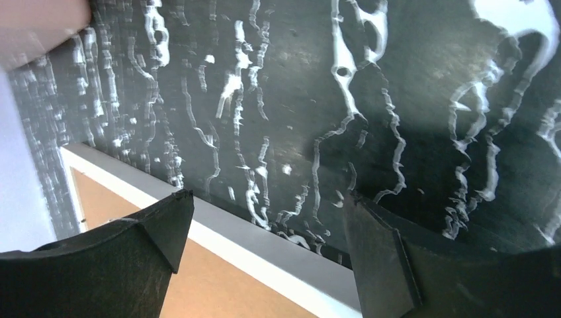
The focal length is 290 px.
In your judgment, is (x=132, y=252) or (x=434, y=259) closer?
(x=434, y=259)

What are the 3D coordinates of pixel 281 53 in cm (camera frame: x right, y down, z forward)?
(0.0, -5.9, 15.6)

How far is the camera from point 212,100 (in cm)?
20.2

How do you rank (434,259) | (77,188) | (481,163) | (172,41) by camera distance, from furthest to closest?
(77,188), (172,41), (481,163), (434,259)

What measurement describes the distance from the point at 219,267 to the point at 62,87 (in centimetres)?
35.1

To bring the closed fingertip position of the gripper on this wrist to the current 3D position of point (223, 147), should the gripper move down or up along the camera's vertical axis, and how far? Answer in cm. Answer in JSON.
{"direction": "up", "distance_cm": 2.8}

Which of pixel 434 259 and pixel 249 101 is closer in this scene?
pixel 434 259

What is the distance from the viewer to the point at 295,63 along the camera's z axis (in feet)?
0.499

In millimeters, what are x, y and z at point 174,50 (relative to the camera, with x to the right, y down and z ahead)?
(-80, -83, 213)

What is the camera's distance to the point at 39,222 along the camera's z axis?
678mm

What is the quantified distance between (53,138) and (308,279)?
0.516 m

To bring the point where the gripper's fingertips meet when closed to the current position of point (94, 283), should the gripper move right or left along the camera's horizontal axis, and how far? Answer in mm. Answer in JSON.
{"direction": "left", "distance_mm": 38}

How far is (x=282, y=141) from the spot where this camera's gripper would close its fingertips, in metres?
0.039

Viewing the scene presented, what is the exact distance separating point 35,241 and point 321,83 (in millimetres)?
846

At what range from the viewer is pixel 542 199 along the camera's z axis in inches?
4.07

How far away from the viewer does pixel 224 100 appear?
19.4 cm

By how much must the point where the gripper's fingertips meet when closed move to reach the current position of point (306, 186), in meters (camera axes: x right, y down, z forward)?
(0.023, -0.003, 0.020)

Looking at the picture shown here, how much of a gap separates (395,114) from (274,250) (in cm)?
11.0

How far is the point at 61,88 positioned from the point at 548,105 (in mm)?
492

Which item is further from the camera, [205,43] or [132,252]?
[205,43]

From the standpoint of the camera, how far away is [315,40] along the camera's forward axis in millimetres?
142

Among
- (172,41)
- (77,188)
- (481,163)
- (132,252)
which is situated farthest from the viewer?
(77,188)

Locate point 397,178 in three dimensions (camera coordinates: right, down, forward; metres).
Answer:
(0.055, 0.008, 0.135)

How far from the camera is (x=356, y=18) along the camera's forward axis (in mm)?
127

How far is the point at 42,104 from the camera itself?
0.465 m

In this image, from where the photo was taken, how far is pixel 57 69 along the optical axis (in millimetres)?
376

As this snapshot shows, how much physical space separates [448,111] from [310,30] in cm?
7.4
